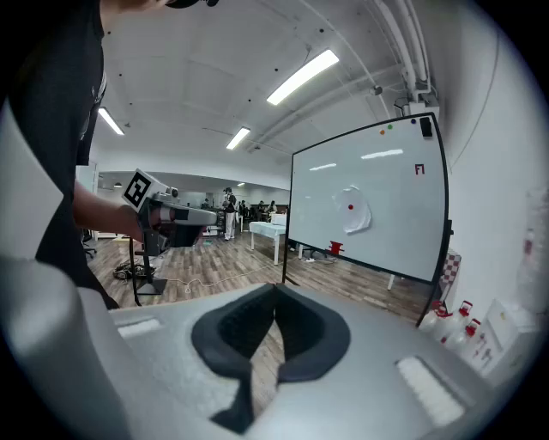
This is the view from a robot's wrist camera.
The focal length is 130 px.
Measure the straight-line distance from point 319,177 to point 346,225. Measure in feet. 1.5 ft.
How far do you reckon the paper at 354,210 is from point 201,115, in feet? 13.9 ft.
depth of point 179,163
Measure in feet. 11.4 ft.
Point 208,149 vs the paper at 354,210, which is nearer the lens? The paper at 354,210.
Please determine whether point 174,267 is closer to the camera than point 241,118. Yes.
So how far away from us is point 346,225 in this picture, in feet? 2.7 ft.
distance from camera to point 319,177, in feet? 3.3 ft.
